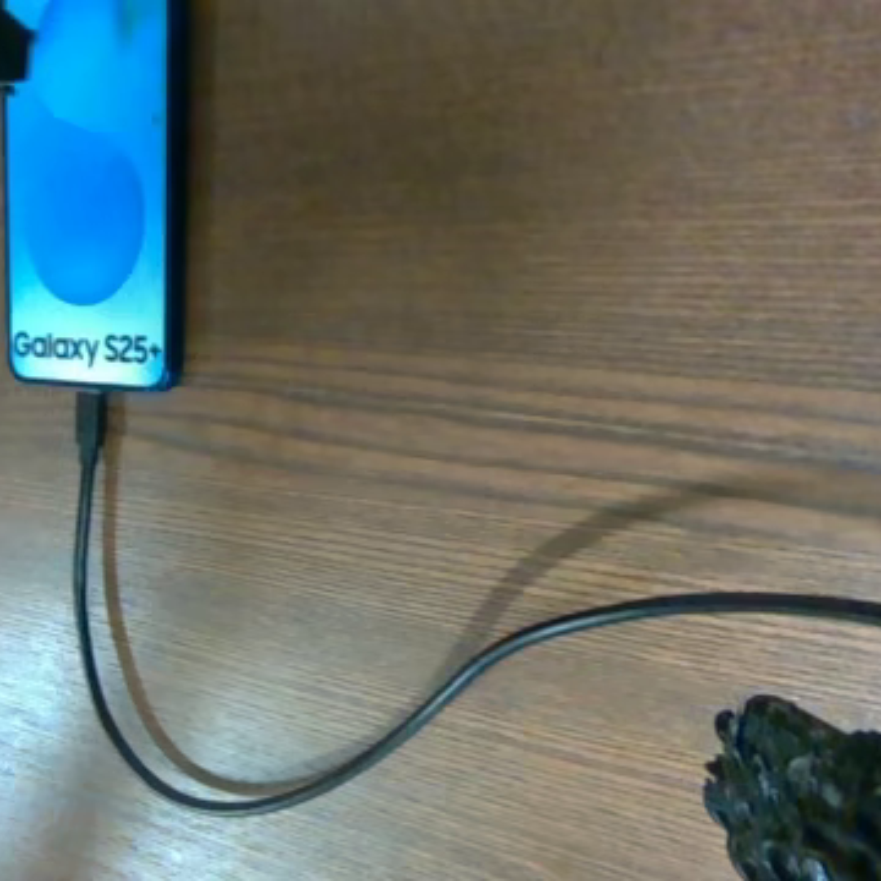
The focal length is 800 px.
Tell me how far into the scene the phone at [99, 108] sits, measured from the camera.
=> about 25.3 cm
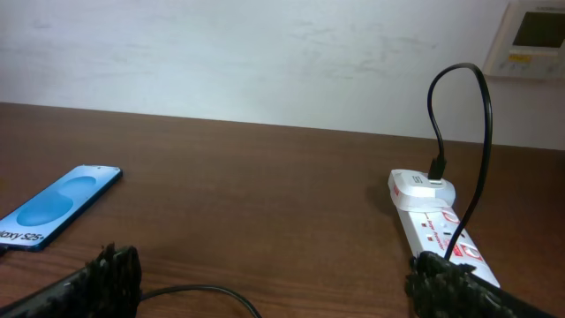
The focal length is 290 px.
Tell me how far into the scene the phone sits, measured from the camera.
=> about 32.0 cm
